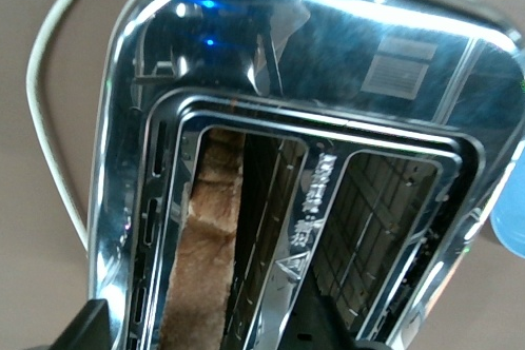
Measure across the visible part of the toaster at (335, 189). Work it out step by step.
True size ≈ 15.2 cm
Edges: (93, 166), (491, 205)
Size in pixels = √((491 − 93)² + (205 − 166)²) = 400 px
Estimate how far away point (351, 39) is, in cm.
12.0
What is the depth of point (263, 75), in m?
0.124
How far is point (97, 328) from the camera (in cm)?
14.0
